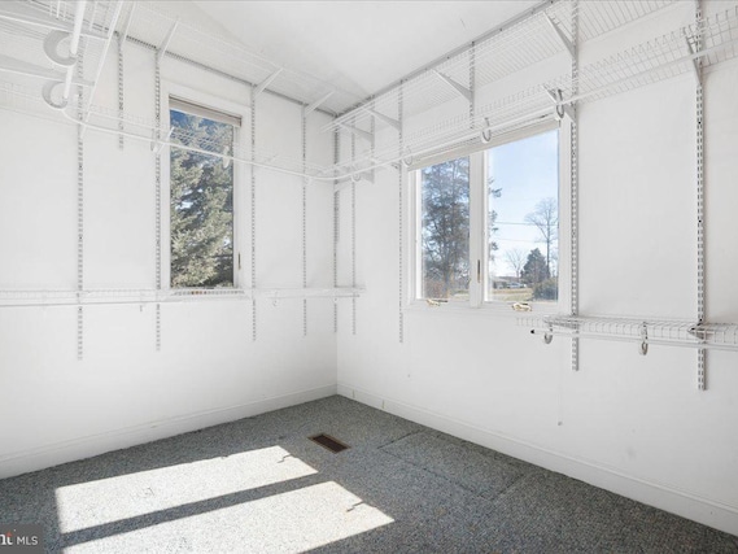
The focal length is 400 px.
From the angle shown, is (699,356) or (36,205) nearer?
(699,356)

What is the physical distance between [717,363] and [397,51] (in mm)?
2930

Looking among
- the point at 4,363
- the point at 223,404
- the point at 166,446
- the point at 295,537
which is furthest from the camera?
the point at 223,404

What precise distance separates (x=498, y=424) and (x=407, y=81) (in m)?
2.90

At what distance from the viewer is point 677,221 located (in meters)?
2.12

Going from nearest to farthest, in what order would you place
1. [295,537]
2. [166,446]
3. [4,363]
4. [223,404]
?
1. [295,537]
2. [4,363]
3. [166,446]
4. [223,404]

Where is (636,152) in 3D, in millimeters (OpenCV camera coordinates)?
(1526, -712, 2266)

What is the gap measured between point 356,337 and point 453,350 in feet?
3.97

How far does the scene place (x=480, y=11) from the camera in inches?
104

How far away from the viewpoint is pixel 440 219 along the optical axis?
3.40 metres

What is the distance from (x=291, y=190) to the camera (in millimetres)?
3928

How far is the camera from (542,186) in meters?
2.75

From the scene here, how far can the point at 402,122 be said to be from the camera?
11.8ft

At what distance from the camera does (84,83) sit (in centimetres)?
175

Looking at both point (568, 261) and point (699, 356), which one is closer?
point (699, 356)

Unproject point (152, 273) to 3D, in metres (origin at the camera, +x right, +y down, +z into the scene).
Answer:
(-1.68, -0.03, 3.07)

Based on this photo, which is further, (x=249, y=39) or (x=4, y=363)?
(x=249, y=39)

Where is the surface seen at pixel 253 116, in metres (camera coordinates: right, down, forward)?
(-1.07, -1.49, 3.66)

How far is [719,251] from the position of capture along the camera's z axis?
6.54 ft

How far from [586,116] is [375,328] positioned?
245cm

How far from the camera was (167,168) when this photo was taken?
124 inches

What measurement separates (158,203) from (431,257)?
7.45 ft

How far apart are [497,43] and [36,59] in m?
3.05
